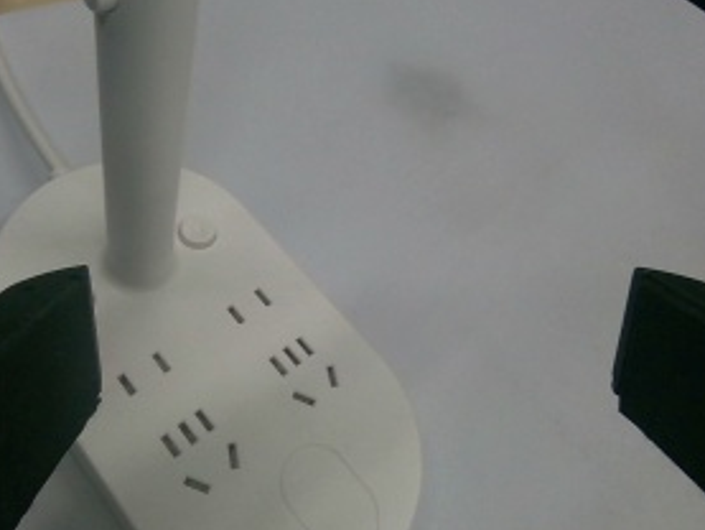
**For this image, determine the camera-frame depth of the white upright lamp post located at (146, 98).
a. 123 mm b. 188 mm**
a. 123 mm

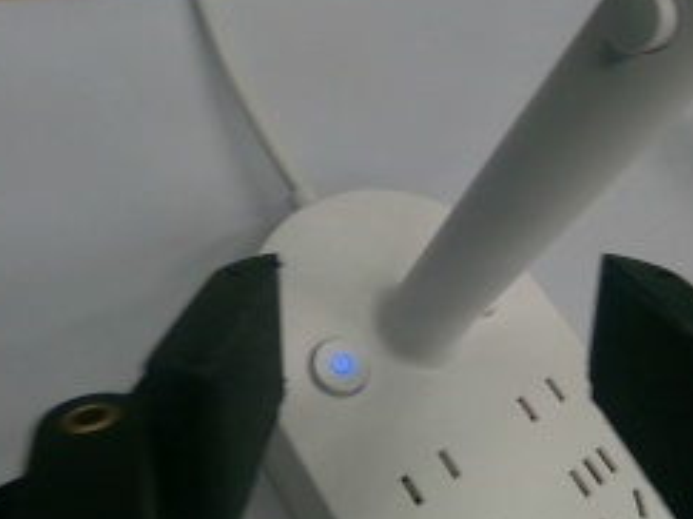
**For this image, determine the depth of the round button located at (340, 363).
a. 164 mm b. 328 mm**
a. 164 mm

